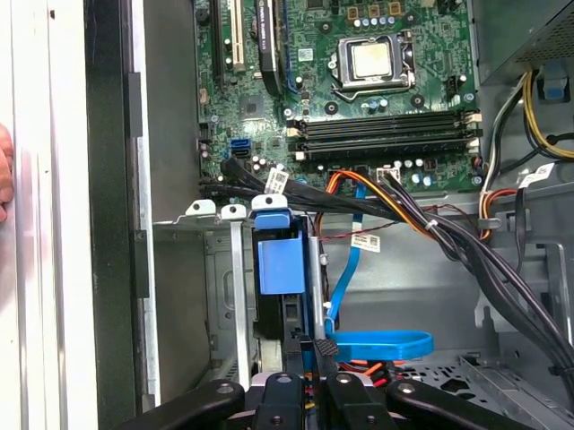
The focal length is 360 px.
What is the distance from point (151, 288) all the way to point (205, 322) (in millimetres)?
157

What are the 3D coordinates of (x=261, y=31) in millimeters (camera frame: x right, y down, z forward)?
(-17, -134, 251)

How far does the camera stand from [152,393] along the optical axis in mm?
164

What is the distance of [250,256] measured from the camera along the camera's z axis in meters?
0.180

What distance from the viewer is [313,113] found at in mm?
316

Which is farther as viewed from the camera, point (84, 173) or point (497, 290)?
point (84, 173)

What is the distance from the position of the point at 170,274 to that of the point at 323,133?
0.170 m

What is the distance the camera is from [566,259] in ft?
0.686

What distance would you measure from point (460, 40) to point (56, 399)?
504 millimetres

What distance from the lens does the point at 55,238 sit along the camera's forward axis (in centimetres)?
35.1

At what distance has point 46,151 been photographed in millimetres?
356

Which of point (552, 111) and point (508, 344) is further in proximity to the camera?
point (552, 111)

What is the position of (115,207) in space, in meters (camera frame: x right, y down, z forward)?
(-0.078, -0.006, 0.162)

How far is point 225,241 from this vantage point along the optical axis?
330mm

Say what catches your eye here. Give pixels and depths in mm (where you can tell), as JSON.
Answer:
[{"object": "blue data cable", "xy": [381, 342]}, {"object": "disk", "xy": [273, 260], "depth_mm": 172}]

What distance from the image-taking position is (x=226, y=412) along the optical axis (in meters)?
0.095

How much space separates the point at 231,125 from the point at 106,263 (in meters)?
0.194

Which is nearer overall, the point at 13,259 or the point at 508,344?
the point at 508,344
